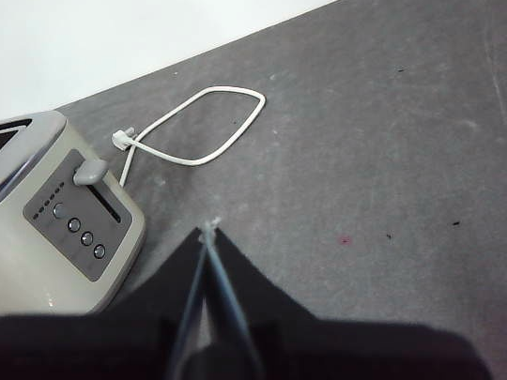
sideways + vertical offset from gripper axis to the toaster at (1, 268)
In centimetres, please. No need to be exact. Return JSON. Positive means left and up.
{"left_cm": 18, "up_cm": -15}
How far to the side of the end effector does the button lie (centimetres)? No need to be exact. Return JSON. Positive means left.
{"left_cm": 13}
Please estimate how far the button lies ahead of the gripper tips along its pointing axis. In centimetres, please. No need to be exact. Return JSON.
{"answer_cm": 23}
